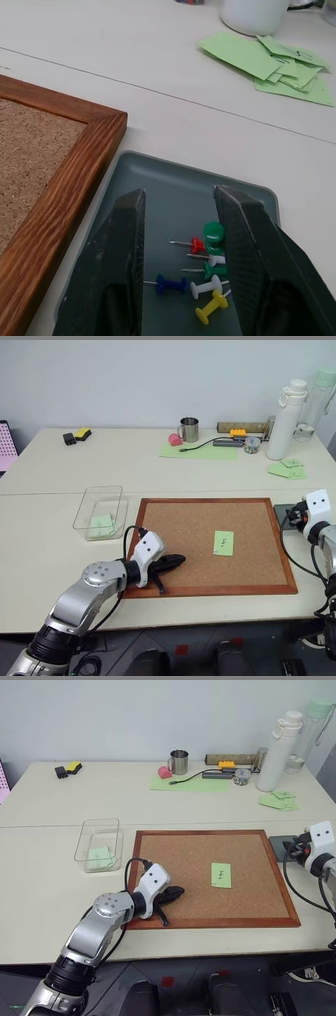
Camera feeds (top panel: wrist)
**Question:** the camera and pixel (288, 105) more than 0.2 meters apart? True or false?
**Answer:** True.

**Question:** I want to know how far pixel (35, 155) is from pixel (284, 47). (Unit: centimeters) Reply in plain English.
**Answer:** Taking depth into account, pixel (35, 155) and pixel (284, 47) are 32 centimeters apart.

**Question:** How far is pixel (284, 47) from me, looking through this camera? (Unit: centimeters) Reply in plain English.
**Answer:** The z-distance from the camera to pixel (284, 47) is 33 centimeters.

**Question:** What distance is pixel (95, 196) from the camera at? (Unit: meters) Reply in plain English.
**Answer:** Pixel (95, 196) has a depth from the camera of 0.14 meters.

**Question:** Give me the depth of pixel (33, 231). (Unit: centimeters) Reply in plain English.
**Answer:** The estimated depth of pixel (33, 231) from the camera is 11 centimeters.

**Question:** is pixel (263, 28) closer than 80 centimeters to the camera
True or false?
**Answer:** True.

